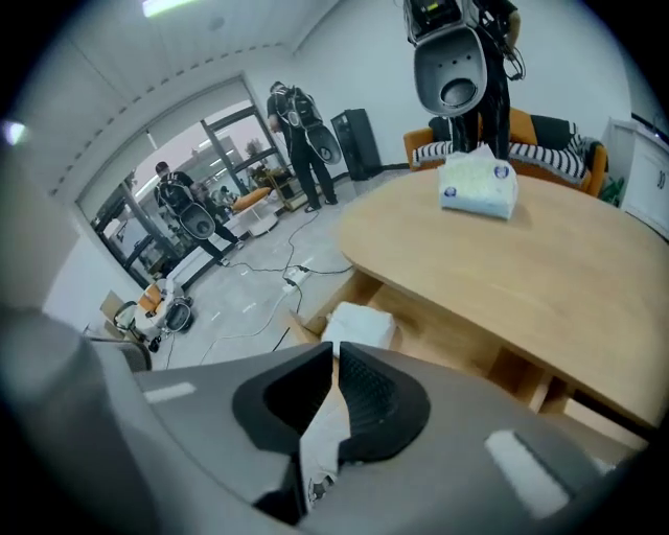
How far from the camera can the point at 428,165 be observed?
122.9cm

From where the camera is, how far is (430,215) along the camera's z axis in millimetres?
269

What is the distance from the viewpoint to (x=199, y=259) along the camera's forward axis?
2.05m

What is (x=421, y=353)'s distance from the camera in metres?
0.21

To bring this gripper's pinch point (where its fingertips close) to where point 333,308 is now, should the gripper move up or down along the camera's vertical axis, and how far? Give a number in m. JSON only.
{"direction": "down", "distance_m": 0.033}

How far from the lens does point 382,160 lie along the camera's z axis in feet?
7.38

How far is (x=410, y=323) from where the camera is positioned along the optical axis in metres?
0.25

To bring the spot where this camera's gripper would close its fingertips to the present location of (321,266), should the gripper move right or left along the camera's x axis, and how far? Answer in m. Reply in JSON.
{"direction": "left", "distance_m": 0.107}

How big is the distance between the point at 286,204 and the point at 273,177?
49.0cm

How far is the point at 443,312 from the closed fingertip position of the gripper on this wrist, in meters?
0.13

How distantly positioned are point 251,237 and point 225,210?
0.75 metres

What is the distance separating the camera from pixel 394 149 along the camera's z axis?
6.463 ft

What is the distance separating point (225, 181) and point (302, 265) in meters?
2.36

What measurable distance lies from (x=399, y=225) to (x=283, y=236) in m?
1.67

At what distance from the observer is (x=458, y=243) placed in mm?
197

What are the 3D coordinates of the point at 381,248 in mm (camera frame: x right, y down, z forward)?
(71, -27, 255)

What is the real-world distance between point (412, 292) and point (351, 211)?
294 millimetres

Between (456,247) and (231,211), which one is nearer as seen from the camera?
(456,247)

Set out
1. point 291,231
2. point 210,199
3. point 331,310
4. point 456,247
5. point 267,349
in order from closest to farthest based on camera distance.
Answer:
point 456,247 → point 331,310 → point 267,349 → point 291,231 → point 210,199

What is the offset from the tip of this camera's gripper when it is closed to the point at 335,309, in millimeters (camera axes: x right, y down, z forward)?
(1, 35, 191)

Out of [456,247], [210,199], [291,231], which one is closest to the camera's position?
[456,247]

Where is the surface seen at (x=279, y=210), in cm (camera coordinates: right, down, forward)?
(-103.0, -94.9, 259.6)

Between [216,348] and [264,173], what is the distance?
261.3 cm

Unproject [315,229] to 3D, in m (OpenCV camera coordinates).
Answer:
(-0.233, -0.356, 1.563)

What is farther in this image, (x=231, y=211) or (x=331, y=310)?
(x=231, y=211)

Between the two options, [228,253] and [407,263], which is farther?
[228,253]

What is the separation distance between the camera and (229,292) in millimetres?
1320
